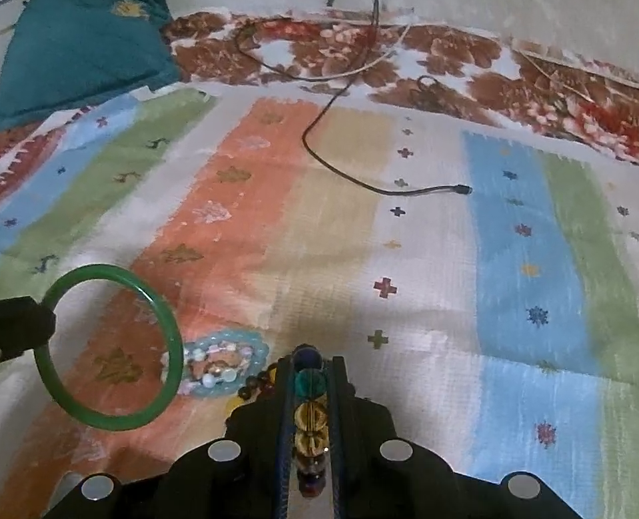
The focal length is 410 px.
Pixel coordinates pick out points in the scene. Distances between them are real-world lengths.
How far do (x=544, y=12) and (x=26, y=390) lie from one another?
1.052 metres

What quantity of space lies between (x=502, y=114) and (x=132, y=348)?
638mm

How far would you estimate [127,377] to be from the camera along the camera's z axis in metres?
0.280

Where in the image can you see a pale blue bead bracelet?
(228, 363)

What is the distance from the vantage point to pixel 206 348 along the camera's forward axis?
0.307 metres

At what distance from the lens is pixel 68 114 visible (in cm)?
58.9

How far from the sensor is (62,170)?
0.492 meters

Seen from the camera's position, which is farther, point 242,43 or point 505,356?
point 242,43

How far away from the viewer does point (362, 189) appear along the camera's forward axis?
45.1 cm

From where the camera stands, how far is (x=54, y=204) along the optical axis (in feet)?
1.426

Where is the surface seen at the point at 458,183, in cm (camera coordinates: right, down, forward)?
(16.5, -9.1, 46.4)

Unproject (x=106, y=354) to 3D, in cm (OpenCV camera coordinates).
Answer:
(-17.1, 7.4, 29.1)

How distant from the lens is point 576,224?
0.427m

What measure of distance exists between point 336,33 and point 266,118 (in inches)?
14.79

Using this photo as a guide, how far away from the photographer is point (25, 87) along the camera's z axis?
0.597m

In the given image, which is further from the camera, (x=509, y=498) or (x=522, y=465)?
(x=522, y=465)

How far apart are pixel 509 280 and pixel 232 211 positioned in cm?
28.5

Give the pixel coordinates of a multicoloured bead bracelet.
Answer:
(312, 406)

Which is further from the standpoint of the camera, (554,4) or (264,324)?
(554,4)
